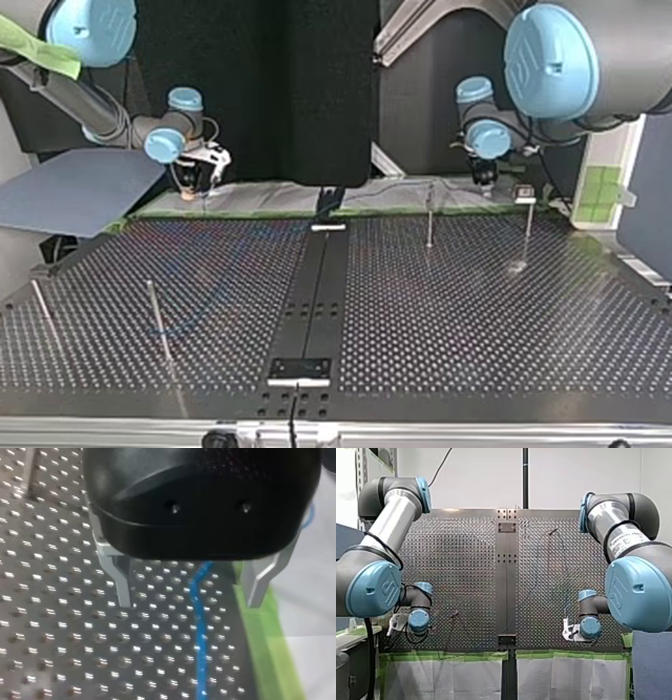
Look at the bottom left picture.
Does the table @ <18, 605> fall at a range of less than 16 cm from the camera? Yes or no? No.
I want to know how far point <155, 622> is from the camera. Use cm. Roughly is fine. 29 cm.
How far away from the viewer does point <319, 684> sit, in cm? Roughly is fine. 34 cm.
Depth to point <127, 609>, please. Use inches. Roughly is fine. 11 in.
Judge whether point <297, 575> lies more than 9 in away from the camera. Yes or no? Yes.
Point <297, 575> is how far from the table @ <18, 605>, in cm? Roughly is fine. 34 cm.
